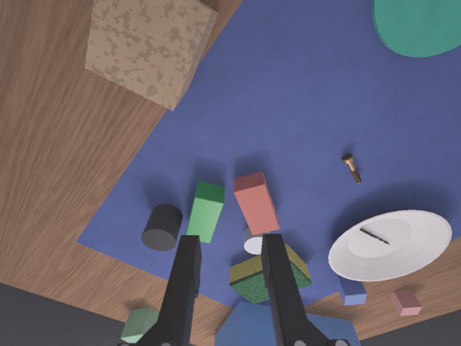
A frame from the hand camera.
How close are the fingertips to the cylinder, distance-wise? 13.9 cm.
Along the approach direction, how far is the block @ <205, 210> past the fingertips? 9.4 cm.
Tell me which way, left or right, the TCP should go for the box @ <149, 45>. Left.
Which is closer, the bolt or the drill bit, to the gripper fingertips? The bolt.
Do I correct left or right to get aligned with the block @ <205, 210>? Left.
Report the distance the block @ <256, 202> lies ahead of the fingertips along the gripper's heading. 9.7 cm.
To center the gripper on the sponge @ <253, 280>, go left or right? Right.
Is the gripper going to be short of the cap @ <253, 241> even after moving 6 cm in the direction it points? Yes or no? Yes.
